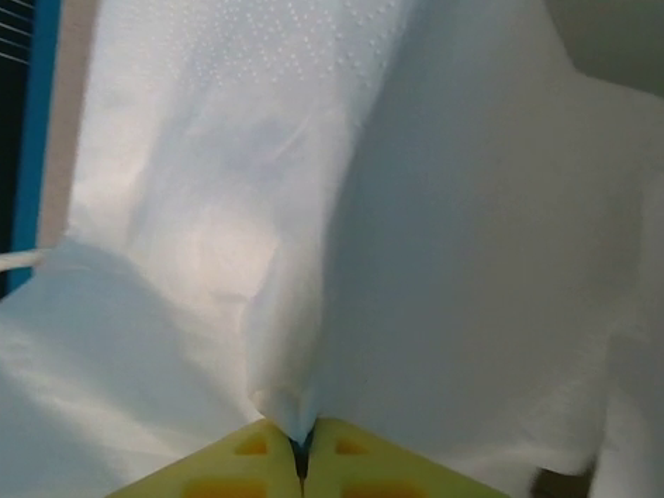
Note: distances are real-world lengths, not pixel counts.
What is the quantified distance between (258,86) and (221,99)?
0.033 ft

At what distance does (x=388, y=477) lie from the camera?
7.1 centimetres

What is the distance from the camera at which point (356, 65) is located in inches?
3.96

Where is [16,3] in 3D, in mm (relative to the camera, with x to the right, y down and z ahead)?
(-405, -315, 672)

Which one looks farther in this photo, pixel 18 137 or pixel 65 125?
pixel 18 137

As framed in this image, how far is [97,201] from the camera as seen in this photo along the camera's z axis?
0.136 meters

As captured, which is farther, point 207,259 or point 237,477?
point 207,259

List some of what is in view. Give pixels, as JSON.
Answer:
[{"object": "white napkin", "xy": [307, 155]}]

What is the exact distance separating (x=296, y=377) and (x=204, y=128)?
5.9cm

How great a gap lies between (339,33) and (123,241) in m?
0.072

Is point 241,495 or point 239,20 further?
point 239,20

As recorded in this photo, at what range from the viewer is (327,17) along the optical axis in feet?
0.339

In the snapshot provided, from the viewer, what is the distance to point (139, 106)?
129 millimetres

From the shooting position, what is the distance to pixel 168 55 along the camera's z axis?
12.5 cm

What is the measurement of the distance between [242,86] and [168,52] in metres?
0.024

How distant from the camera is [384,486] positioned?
0.071 metres

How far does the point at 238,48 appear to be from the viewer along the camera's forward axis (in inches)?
4.56

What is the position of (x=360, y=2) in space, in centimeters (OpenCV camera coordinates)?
(0.5, -4.5, 10.1)
